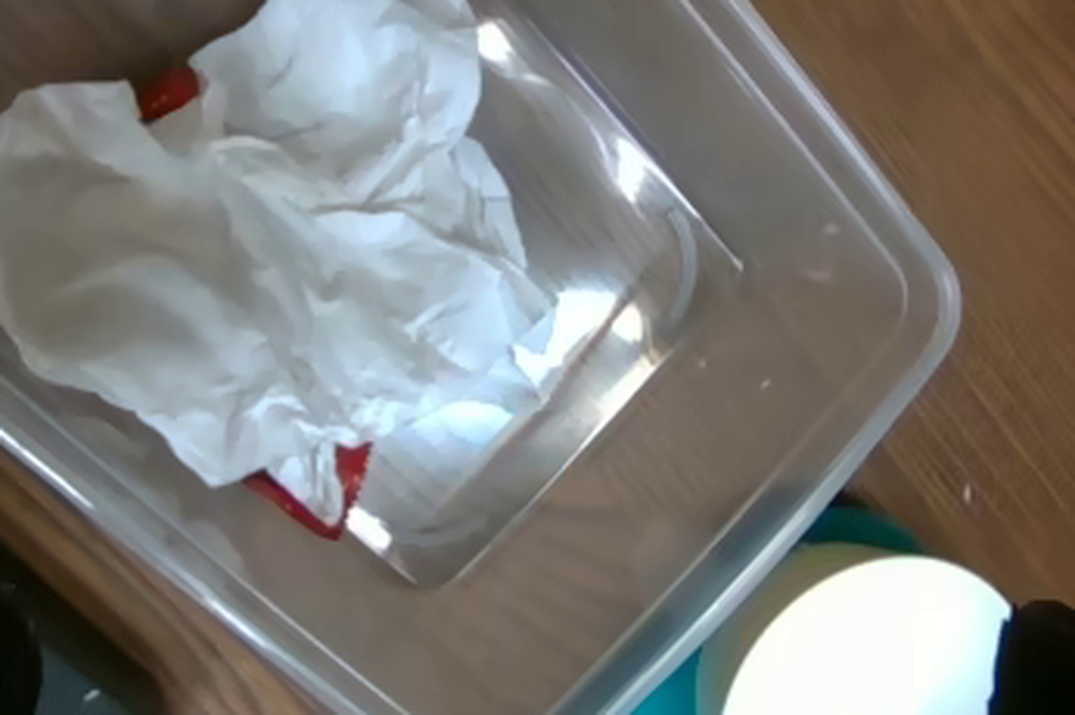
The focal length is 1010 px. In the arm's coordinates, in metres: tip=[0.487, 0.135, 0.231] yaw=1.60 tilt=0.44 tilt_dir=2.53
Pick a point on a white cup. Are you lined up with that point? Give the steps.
White cup: at (843, 685)
Spot straight below the gripper: (330, 341)
Offset right in the image ≈ 0.165 m
Offset up in the image ≈ -0.120 m
Image right, in the arm's axes = (cos(yaw), sin(yaw)) = (cos(1.60), sin(1.60)) = (-0.029, 1.000)
Image up, in the arm's axes = (-sin(yaw), cos(yaw)) = (-1.000, -0.029)
Move = offset right * image right + offset up * image up = 0.165 * (-0.029, 1.000) + (-0.120) * (-1.000, -0.029) = (0.115, 0.168) m
Target = tip + move = (0.487, 0.135) + (0.115, 0.168) = (0.602, 0.303) m
Length of the move = sqrt(0.115^2 + 0.168^2) = 0.204 m
Lined up (within 0.02 m)? 0.204 >= 0.02, so no
